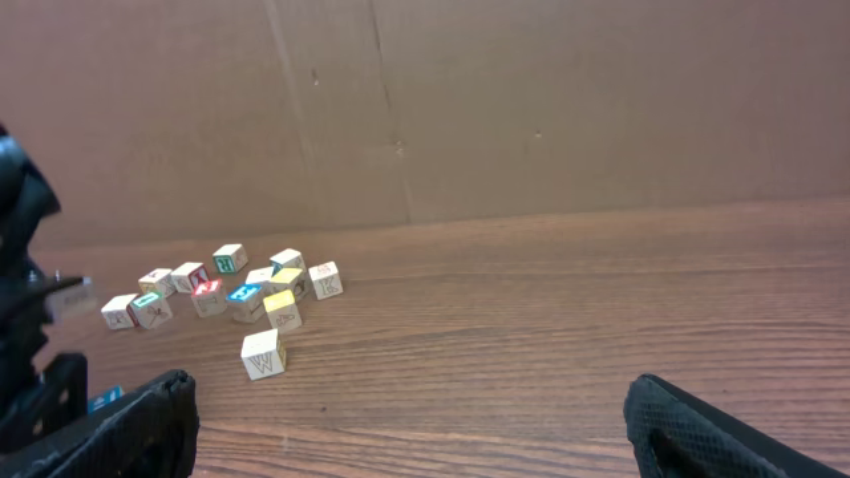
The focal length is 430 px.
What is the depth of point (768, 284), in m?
0.395
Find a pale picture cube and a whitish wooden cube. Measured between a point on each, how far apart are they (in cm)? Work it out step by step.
Pale picture cube: pixel (231, 256), depth ≈ 58.6 cm
Whitish wooden cube: pixel (263, 352), depth ≈ 37.9 cm
Difference in the image plane ≈ 14.1 cm
Depth difference = 58.6 − 37.9 = 20.7 cm
Straight-line distance = √(difference in the image plane² + depth difference²) = √(14.1² + 20.7²) = 25.0 cm
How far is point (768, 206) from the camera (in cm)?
53.4
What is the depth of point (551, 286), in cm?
45.2
